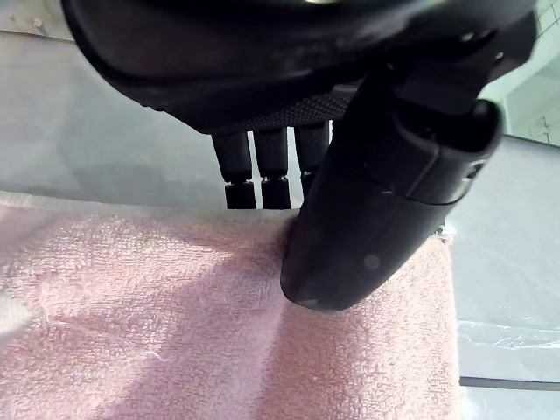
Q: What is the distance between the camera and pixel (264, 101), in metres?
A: Roughly 0.056 m.
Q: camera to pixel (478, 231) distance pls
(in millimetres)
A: Approximately 261 mm.
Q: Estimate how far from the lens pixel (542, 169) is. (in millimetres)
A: The camera is 311 mm from pixel (542, 169).
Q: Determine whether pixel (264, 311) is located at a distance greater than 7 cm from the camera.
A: Yes.
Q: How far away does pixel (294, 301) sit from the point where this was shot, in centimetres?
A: 8.8 cm from the camera.
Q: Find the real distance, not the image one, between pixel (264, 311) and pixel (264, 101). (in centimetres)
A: I get 7.7 cm.
